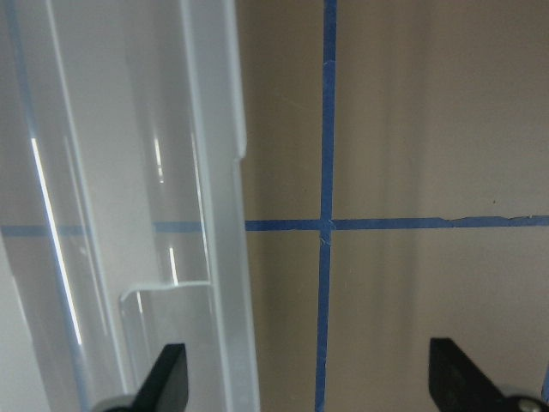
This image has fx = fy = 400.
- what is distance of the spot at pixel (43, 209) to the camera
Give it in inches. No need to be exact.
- 13 inches.
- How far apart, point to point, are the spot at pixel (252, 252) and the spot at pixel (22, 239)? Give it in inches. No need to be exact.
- 8 inches.
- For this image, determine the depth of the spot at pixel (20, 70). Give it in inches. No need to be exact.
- 12 inches.
